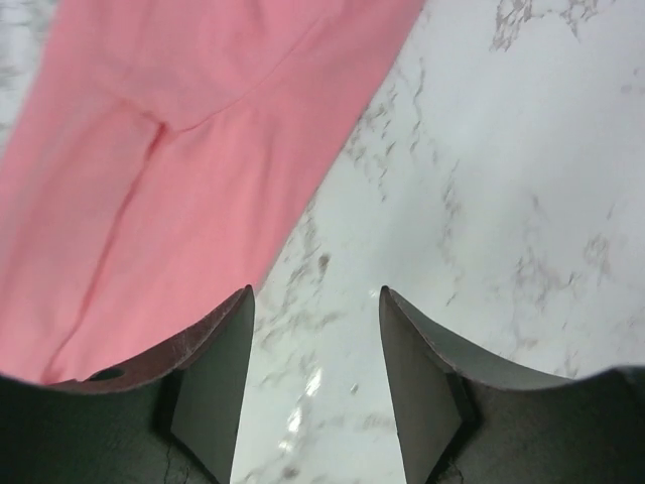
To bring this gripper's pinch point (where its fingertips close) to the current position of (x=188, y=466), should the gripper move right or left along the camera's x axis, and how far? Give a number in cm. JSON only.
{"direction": "left", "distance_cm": 2.4}

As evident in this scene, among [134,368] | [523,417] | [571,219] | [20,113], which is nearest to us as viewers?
[523,417]

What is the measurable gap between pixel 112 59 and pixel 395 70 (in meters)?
0.199

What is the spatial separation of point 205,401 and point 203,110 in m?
0.236

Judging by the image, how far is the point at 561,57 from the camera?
0.832 feet

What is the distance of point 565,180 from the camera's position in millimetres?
261

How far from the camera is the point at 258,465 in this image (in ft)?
0.987

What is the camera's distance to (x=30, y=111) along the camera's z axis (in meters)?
0.285

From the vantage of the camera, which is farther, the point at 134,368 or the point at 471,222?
the point at 471,222

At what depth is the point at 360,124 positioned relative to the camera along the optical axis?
10.56 inches

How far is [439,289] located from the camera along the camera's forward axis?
276mm

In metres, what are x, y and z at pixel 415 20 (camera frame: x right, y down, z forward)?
(0.063, -0.147, 0.258)

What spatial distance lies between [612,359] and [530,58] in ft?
0.697

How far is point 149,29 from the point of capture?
27.2cm

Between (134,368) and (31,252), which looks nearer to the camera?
(134,368)

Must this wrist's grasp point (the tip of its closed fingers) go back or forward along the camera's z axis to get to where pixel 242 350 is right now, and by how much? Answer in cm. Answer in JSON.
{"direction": "back", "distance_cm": 2.2}

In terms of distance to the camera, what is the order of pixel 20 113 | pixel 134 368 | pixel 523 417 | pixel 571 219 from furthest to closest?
pixel 20 113 > pixel 571 219 > pixel 134 368 > pixel 523 417

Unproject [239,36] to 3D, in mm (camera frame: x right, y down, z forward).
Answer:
(-56, -141, 268)

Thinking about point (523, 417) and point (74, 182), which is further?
point (74, 182)

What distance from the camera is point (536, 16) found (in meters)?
0.252

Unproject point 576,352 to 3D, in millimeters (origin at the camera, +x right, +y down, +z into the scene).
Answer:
(179, 76, 273)

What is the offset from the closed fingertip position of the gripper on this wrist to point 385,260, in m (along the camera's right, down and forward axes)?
(0.047, -0.008, 0.128)

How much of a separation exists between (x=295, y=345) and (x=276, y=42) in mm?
212

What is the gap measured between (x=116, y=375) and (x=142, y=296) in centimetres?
24.2

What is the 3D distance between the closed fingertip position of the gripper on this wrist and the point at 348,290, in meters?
0.134

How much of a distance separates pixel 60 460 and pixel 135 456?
0.65 inches

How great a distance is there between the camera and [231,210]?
0.922 ft
